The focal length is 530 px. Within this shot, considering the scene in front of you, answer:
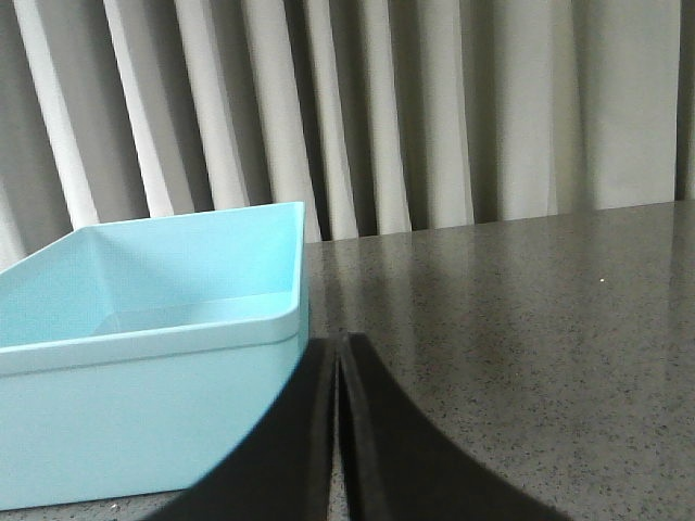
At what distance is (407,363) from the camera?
1.369ft

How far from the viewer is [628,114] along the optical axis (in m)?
0.74

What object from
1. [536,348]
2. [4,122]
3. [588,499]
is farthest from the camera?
[4,122]

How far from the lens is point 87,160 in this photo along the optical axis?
740 mm

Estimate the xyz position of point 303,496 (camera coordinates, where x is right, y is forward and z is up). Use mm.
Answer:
(-5, 61, -30)

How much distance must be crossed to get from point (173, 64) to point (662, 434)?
2.313 feet

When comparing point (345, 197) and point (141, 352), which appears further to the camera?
point (345, 197)

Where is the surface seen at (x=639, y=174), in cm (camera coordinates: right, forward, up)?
(41.6, 76.9, 8.9)

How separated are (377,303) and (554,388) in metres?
0.21

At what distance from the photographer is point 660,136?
29.51 inches

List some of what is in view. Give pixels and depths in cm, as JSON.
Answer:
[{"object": "blue box", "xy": [153, 359], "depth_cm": 27.3}]

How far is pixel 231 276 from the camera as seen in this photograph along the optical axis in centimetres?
58.8

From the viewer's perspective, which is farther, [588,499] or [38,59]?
[38,59]

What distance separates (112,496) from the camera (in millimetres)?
300

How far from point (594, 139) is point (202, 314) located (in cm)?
58.6

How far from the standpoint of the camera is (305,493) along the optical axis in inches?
2.42

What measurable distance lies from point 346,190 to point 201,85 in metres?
0.24

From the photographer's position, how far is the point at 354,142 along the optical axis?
0.77 meters
